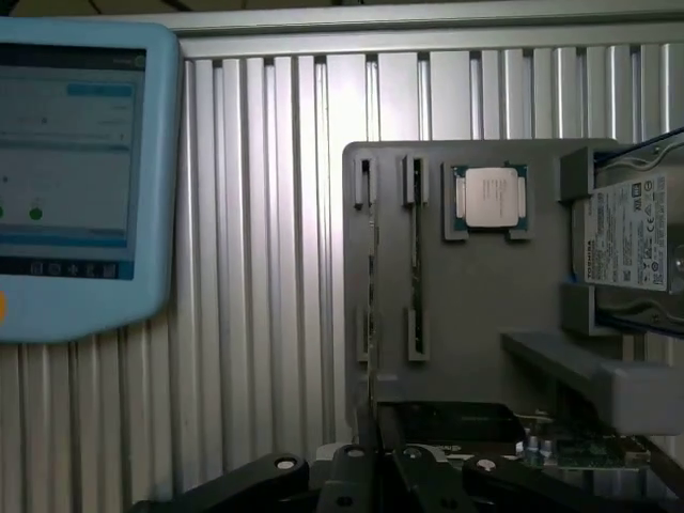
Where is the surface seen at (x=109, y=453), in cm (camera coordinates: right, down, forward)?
(-18.2, 15.2, 32.8)

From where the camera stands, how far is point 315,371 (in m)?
0.33

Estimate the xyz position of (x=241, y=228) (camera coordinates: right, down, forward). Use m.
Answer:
(-0.077, -0.026, 0.325)

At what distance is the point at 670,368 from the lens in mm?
177

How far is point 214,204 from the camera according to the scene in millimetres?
326

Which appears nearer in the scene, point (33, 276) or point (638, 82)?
point (33, 276)

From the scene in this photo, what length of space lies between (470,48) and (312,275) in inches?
8.36

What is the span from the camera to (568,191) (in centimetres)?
29.9

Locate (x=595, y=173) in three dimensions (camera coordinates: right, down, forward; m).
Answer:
(0.168, -0.058, 0.275)

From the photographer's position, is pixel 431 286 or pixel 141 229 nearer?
pixel 141 229

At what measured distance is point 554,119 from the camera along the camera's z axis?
319mm

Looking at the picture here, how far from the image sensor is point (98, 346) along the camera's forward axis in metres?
0.33

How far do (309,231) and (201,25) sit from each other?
18.1cm

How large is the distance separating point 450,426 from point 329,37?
0.29m

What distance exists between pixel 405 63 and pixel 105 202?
0.24 metres

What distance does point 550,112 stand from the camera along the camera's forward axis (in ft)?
1.05

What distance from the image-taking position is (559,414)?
1.009 ft

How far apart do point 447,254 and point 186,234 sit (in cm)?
20.0

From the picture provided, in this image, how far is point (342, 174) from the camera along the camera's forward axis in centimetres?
31.9

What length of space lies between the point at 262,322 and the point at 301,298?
3.6 centimetres
